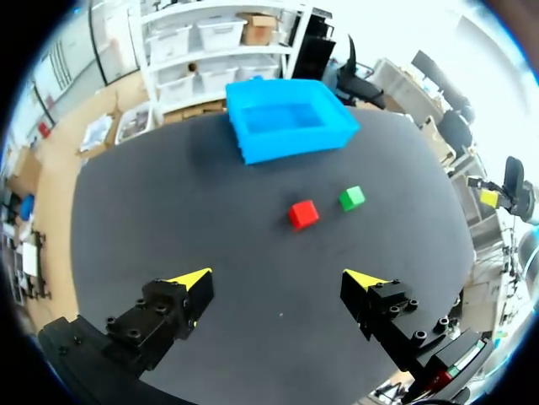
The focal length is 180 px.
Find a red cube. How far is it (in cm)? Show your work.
Pixel: (302, 213)
Endpoints: (298, 202), (307, 226)
Span in the image = √((307 − 298)² + (226 − 202)²) = 26 px
Real span ≈ 3.6 cm
Depth = focal length × real span ÷ span in the image = 180 × 3.6 ÷ 26 = 24.9 cm
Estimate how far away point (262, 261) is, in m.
0.24
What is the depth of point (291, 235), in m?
0.27
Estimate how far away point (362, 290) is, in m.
0.07
